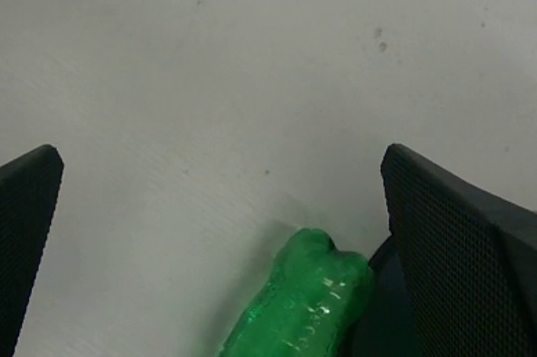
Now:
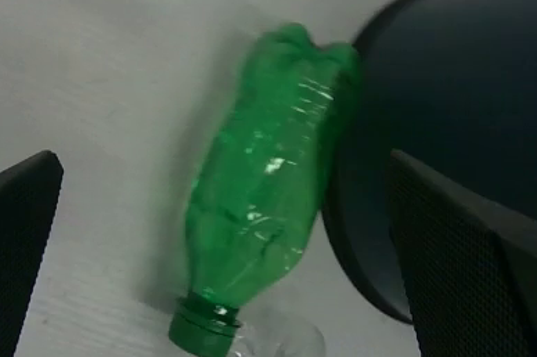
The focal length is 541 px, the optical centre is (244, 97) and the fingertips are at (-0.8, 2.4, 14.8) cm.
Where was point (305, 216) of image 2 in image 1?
out of view
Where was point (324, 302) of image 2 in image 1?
out of view
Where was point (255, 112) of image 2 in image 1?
[282, 293]
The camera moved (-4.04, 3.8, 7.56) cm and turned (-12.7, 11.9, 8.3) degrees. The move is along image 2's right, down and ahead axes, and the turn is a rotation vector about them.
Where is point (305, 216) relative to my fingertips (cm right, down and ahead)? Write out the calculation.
Same point in image 1: out of view, so can't triangulate
Estimated depth ≈ 25.5 cm
Right of the camera = (x − centre x) × depth ÷ focal length = (305 − 244) × 25.5 ÷ 541 = 2.9 cm
Down from the camera = (y − centre y) × depth ÷ focal length = (216 − 97) × 25.5 ÷ 541 = 5.6 cm
From the fingertips = (right, down, depth) − fingertips = (2.9, 5.6, 25.5) − (-0.8, 2.4, 14.8) = (3.7, 3.2, 10.7) cm
Would the fingertips close on that exact spot? no
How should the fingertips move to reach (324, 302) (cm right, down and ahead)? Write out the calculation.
Same point in image 1: out of view, so can't triangulate
Estimated depth ≈ 32.3 cm
Right of the camera = (x − centre x) × depth ÷ focal length = (324 − 244) × 32.3 ÷ 541 = 4.8 cm
Down from the camera = (y − centre y) × depth ÷ focal length = (302 − 97) × 32.3 ÷ 541 = 12.2 cm
From the fingertips = (right, down, depth) − fingertips = (4.8, 12.2, 32.3) − (-0.8, 2.4, 14.8) = (5.6, 9.8, 17.5) cm
Would the fingertips close on that exact spot? no
